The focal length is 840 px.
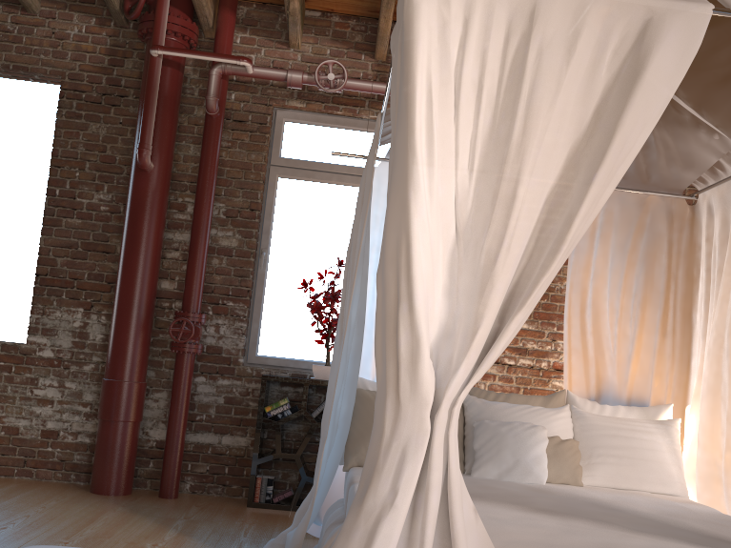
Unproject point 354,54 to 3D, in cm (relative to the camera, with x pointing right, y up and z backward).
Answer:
(-8, 152, -595)

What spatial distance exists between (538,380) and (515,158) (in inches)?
146

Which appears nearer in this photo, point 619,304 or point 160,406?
point 619,304

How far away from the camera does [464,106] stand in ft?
7.66

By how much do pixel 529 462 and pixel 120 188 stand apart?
3396 mm

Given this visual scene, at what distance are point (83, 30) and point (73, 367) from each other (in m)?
2.27

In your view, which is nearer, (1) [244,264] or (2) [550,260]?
(2) [550,260]

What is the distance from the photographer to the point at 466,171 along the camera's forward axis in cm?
235

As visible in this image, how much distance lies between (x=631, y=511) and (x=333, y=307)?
8.54 ft

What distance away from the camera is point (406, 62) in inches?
90.8

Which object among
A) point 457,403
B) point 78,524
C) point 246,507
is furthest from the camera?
point 246,507

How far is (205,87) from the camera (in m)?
5.88

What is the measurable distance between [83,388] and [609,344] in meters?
3.42

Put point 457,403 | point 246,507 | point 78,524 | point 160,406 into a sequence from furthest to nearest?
1. point 160,406
2. point 246,507
3. point 78,524
4. point 457,403

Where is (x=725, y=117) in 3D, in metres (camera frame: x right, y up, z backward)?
(1.64, 0.71, -3.79)

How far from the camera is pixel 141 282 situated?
17.8 feet

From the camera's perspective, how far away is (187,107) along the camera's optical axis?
587 cm

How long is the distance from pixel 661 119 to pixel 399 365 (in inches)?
96.9

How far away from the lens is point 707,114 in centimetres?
384

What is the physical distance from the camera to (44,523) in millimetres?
4363

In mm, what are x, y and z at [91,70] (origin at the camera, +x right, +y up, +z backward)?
(-1848, 1368, -5867)

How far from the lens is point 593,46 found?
2355 mm
